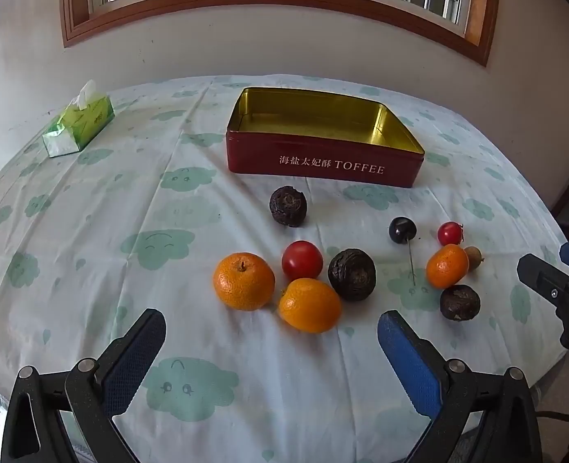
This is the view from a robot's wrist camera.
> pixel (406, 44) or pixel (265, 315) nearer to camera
Pixel (265, 315).
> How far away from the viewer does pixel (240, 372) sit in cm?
14.2 centimetres.
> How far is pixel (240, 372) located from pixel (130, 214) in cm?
18.9 centimetres.
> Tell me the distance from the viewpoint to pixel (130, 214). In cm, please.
22.4 centimetres.
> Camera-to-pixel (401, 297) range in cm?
18.9 centimetres.
